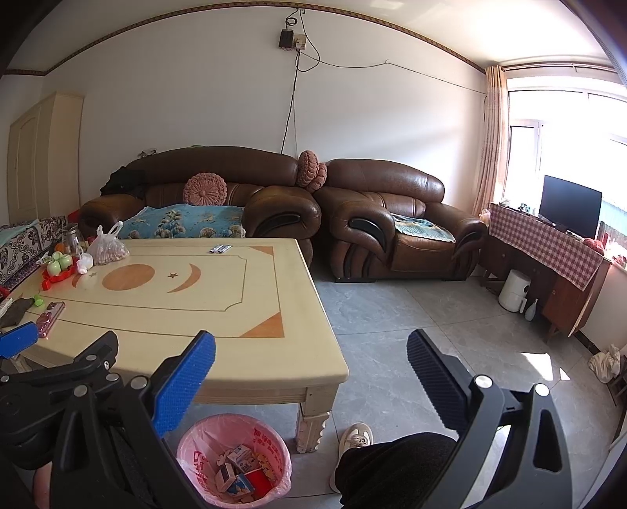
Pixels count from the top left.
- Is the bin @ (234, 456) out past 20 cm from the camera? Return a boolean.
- true
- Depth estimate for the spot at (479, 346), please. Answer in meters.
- About 1.137 m from the camera.
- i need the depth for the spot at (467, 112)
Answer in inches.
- It's 83.2 in away.
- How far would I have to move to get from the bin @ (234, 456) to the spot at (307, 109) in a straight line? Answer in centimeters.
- My estimate is 250.8 cm.
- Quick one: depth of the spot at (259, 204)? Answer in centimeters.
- That's 142.4 cm.
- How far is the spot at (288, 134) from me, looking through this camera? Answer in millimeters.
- It's roughly 2040 mm from the lens.
